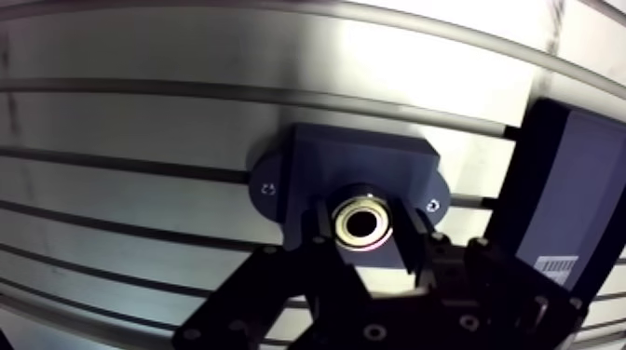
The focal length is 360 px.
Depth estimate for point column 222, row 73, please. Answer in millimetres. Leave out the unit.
179
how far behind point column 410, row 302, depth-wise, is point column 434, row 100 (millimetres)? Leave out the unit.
81
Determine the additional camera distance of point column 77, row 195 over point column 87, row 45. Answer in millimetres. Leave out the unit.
45
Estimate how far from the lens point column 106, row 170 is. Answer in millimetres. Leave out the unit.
206
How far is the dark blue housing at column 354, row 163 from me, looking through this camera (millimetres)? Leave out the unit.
176
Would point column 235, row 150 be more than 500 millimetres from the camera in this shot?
no
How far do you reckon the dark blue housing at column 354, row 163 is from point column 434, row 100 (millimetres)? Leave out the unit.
59
